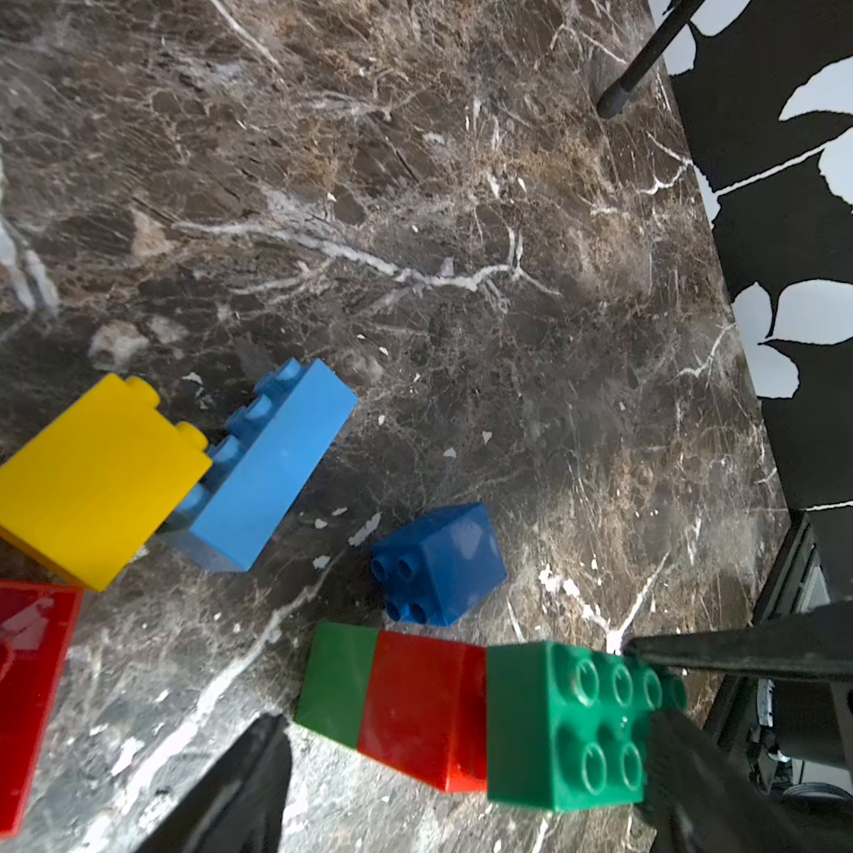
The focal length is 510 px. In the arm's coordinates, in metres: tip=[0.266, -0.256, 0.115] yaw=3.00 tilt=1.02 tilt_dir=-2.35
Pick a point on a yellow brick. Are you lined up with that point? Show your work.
Yellow brick: pixel (90, 486)
Going straight down, the gripper lands at: (244, 678)
Gap right in the image ≈ -0.054 m
Gap up in the image ≈ 0.046 m
Image right, in the arm's axes = (cos(yaw), sin(yaw)) = (cos(3.00), sin(3.00)) = (-0.990, 0.141)
Image up, in the arm's axes = (-sin(yaw), cos(yaw)) = (-0.141, -0.990)
Move = gap right × image right + gap up × image up = -0.054 × (-0.990, 0.141) + 0.046 × (-0.141, -0.990) = (0.047, -0.053) m
New position = tip + move = (0.266, -0.256) + (0.047, -0.053) = (0.313, -0.309) m
Distance to move = √(0.047² + (-0.053)²) = 0.071 m
Lined up (within 0.02 m)? 0.071 ≥ 0.02, so no
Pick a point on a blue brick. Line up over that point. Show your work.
Blue brick: pixel (284, 429)
Going straight down, the gripper lands at: (244, 678)
Gap right in the image ≈ -0.010 m, after correcting for the viewing angle (in raw pixels, the point is right of the landing spot)
Gap up in the image ≈ 0.068 m
Image right, in the arm's axes = (cos(yaw), sin(yaw)) = (cos(3.00), sin(3.00)) = (-0.990, 0.141)
Image up, in the arm's axes = (-sin(yaw), cos(yaw)) = (-0.141, -0.990)
Move = gap right × image right + gap up × image up = -0.010 × (-0.990, 0.141) + 0.068 × (-0.141, -0.990) = (0.000, -0.069) m
New position = tip + move = (0.266, -0.256) + (0.000, -0.069) = (0.266, -0.325) m
Distance to move = √(0.000² + (-0.069)²) = 0.069 m
Lined up before the move (within 0.02 m)? 0.069 ≥ 0.02, so no
